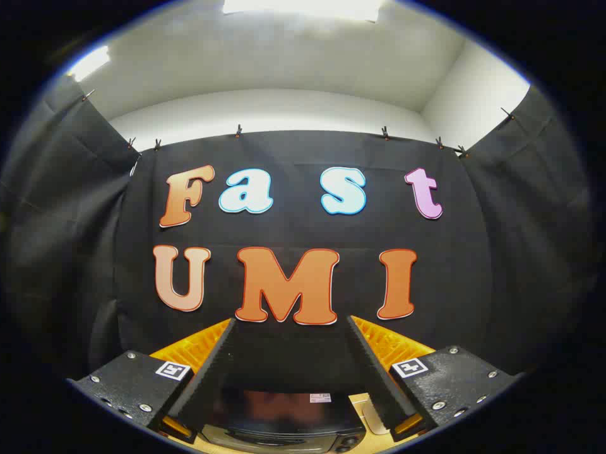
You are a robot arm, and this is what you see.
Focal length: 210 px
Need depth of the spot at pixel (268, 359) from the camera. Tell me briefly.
About 57.2 centimeters.
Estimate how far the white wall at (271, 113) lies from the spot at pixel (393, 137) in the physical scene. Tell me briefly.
138.1 centimeters or so.
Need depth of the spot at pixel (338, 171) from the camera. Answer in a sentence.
It's 80.6 centimeters away.
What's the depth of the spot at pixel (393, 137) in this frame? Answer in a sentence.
It's roughly 90.6 centimeters from the lens.
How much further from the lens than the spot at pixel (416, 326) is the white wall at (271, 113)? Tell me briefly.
Approximately 114.5 centimeters.
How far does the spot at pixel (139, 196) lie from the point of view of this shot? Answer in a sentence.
That's 78.7 centimeters.
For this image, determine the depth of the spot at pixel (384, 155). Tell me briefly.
85.4 centimeters.
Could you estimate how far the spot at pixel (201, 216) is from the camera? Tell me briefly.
74.9 centimeters.
